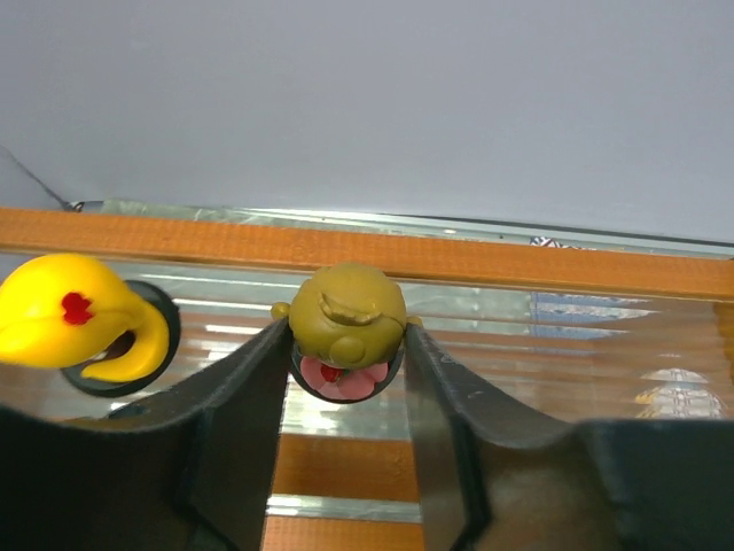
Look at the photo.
**Question:** Point (638, 208) — depth, in mm?
**Answer:** The range from the camera to point (638, 208) is 493 millimeters.

**Question:** Which would the camera see as farther away: point (185, 101) or point (429, 468)?
**Answer:** Of point (185, 101) and point (429, 468), the one sitting further away is point (185, 101).

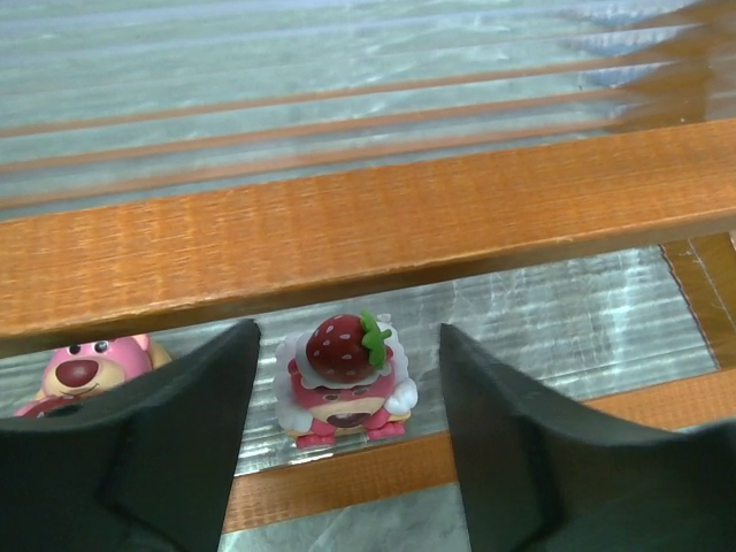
**Question:** Point (419, 521) — depth, in mm?
**Answer:** The range from the camera to point (419, 521) is 197 millimeters.

**Question:** Which would the camera see as farther away: point (60, 362) or point (378, 296)?
**Answer:** Of point (60, 362) and point (378, 296), the one sitting further away is point (378, 296).

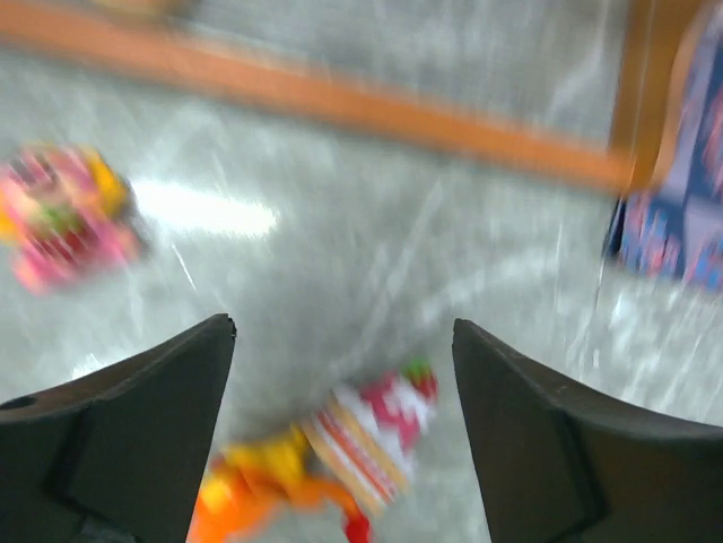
**Question:** Point (391, 523) — depth, in mm?
**Answer:** The range from the camera to point (391, 523) is 260 millimeters.

**Question:** Which would the camera see as farther away: point (384, 104) or point (536, 313)?
**Answer:** Of point (384, 104) and point (536, 313), the one sitting further away is point (536, 313).

